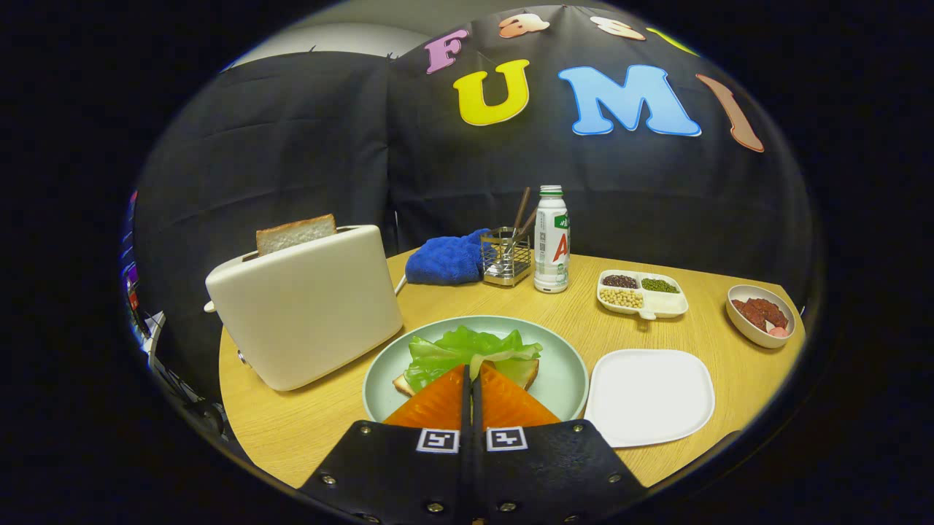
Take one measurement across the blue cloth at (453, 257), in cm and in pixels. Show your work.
Physical size ≈ 15.9 cm
Opposite edges: (406, 265), (480, 254)
Size in pixels = √((480 - 406)² + (265 - 254)²) = 75 px
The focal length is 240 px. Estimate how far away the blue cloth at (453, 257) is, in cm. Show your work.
Depth = focal length · physical size / size in pixels = 240 · 15.9 / 75 = 50.9 cm
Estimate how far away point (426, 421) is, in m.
0.08
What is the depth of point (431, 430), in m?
0.07
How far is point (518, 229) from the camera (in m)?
0.48
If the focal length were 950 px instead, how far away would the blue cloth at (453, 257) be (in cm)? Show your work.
Depth = focal length · physical size / size in pixels = 950 · 15.9 / 75 = 201.4 cm
